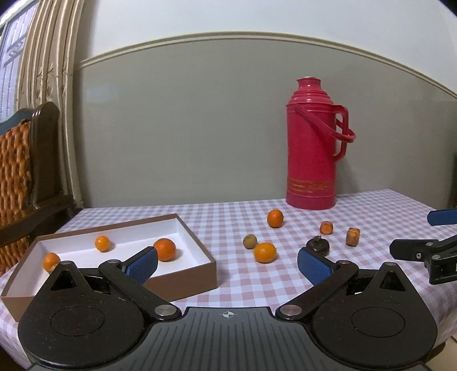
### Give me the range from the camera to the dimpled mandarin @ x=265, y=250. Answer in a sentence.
The depth of the dimpled mandarin @ x=265, y=250 is 325 millimetres.

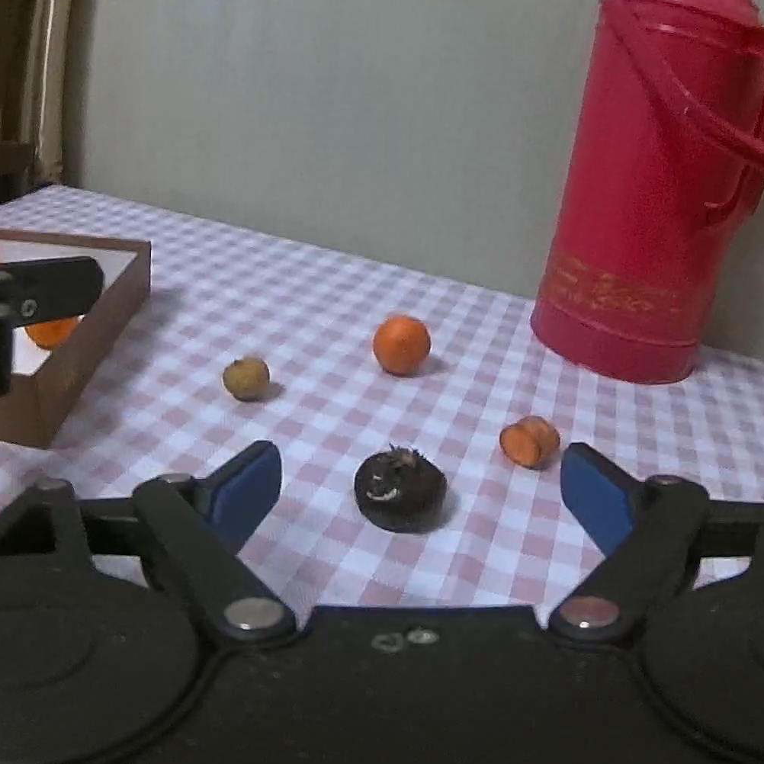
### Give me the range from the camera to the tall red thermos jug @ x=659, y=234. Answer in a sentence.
The depth of the tall red thermos jug @ x=659, y=234 is 380 millimetres.

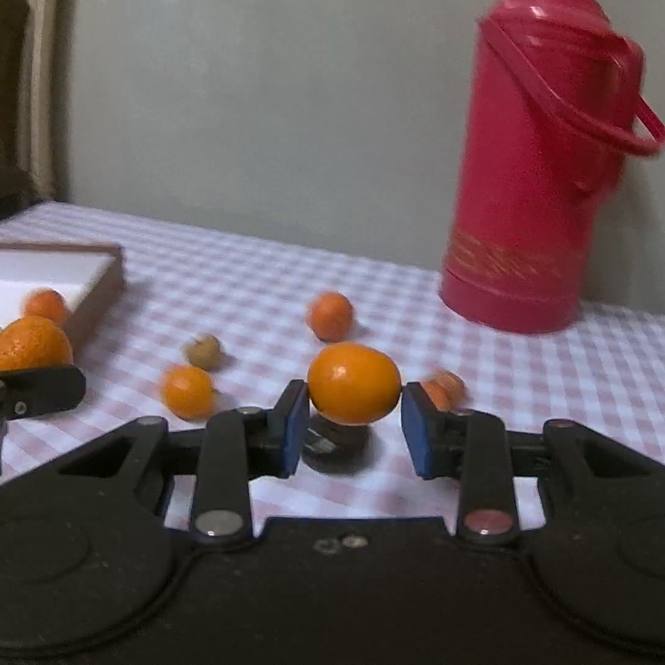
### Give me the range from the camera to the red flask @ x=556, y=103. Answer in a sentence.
The depth of the red flask @ x=556, y=103 is 285 millimetres.

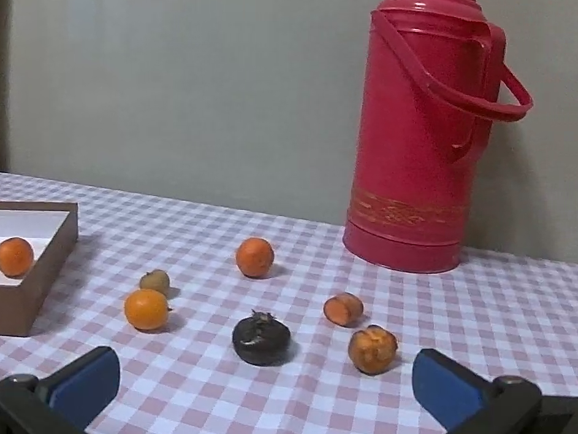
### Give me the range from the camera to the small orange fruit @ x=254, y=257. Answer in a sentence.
The depth of the small orange fruit @ x=254, y=257 is 444 millimetres.

